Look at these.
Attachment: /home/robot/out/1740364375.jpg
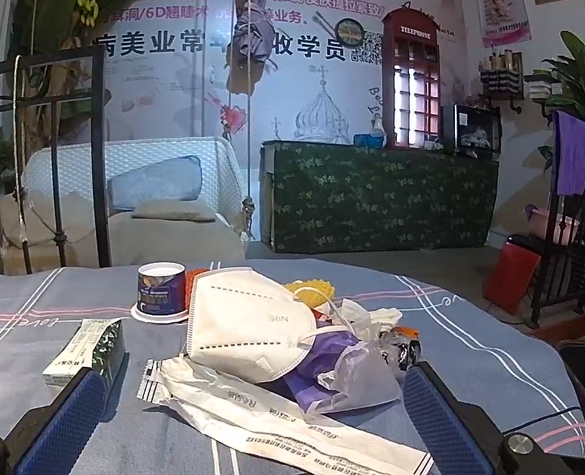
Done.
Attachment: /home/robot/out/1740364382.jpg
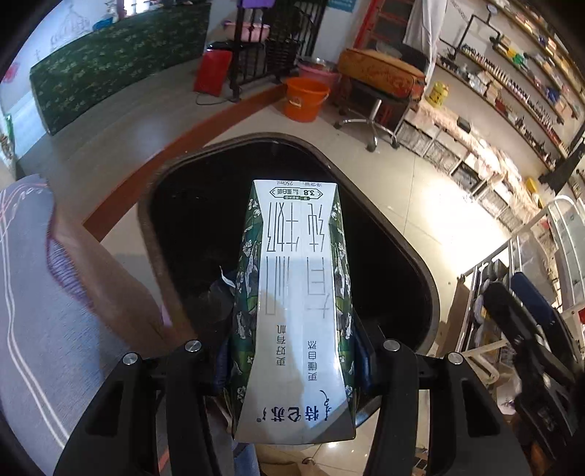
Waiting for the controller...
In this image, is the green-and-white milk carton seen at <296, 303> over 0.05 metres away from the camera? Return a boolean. true
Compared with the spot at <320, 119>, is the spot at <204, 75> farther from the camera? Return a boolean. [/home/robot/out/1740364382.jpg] false
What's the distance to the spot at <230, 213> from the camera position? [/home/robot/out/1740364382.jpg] 0.303 metres
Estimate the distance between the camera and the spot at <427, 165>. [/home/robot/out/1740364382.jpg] 1.413 metres
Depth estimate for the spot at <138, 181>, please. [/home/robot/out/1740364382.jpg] 0.802 metres
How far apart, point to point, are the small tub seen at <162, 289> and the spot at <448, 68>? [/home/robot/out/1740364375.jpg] 3.295 metres
